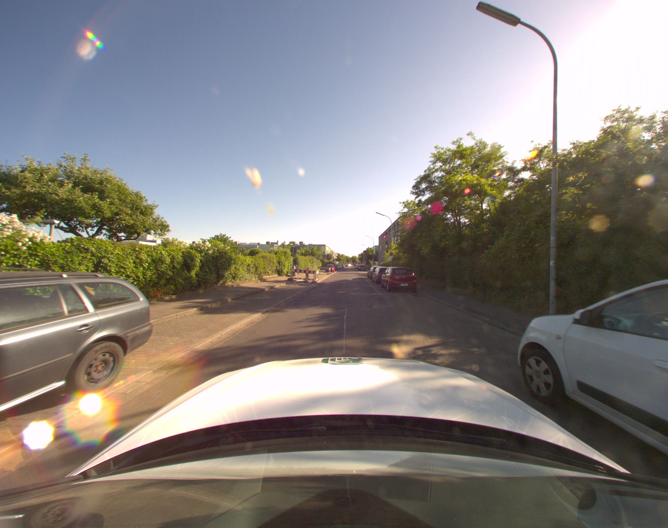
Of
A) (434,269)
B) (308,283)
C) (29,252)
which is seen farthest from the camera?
(308,283)

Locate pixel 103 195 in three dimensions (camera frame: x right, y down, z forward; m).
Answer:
(-8.26, -2.31, 8.79)

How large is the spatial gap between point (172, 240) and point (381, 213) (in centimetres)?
3145

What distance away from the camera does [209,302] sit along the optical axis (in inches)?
353

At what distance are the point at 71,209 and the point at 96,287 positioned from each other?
7310 mm

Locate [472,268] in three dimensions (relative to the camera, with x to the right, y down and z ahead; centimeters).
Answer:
(653, 29, 1224)

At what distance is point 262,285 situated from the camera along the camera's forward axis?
16.2 meters

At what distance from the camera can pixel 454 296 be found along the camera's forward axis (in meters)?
12.2

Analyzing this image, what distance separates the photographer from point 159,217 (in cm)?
1131

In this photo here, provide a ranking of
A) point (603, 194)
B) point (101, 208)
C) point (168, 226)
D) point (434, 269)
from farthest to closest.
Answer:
point (434, 269), point (168, 226), point (101, 208), point (603, 194)

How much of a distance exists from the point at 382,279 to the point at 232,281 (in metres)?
9.83

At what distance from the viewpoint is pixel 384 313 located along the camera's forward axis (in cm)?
798

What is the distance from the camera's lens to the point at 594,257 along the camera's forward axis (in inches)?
250

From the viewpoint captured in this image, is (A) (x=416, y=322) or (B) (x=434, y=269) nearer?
(A) (x=416, y=322)

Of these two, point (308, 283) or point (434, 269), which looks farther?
point (308, 283)

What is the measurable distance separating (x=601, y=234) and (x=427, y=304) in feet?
18.3

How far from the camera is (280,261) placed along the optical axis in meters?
24.8

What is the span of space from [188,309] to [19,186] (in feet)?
21.9

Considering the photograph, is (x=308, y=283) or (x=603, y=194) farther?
(x=308, y=283)

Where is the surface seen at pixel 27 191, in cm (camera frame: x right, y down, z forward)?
(-997, -226, 801)

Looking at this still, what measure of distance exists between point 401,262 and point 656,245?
24.8m

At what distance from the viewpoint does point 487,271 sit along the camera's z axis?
11.0m

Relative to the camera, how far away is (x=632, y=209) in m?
4.96
